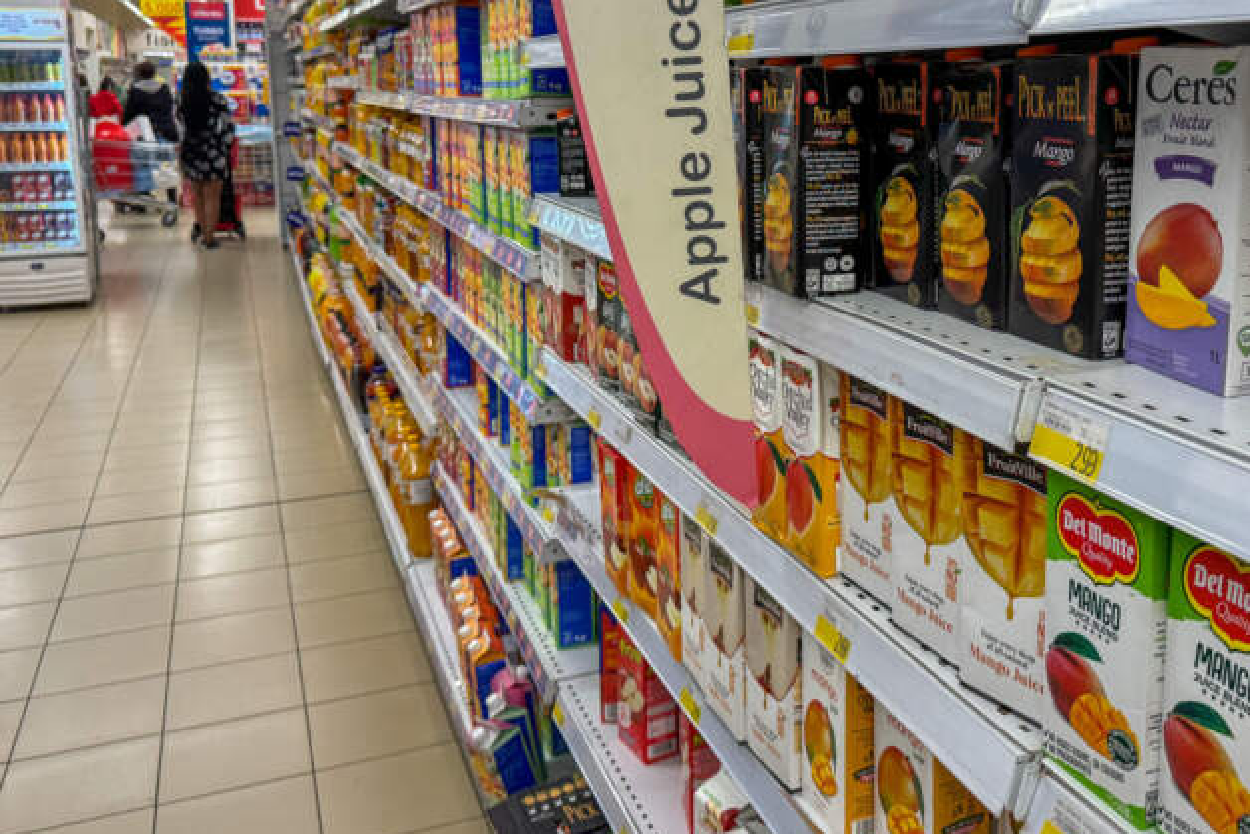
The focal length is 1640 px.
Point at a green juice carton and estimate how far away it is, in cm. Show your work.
Position in the image: (1105, 643)
Endpoints: (1085, 484), (1125, 819)
Size in the image = sqrt((1125 - 1085)^2 + (819 - 484)^2) = 337 px
Physical size: about 18.7 cm
Distance = focal length * physical size / size in the image = 1640 * 18.7 / 337 = 91.0 cm
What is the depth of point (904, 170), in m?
1.00
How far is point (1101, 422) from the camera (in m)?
0.90
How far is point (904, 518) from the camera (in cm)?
99.2
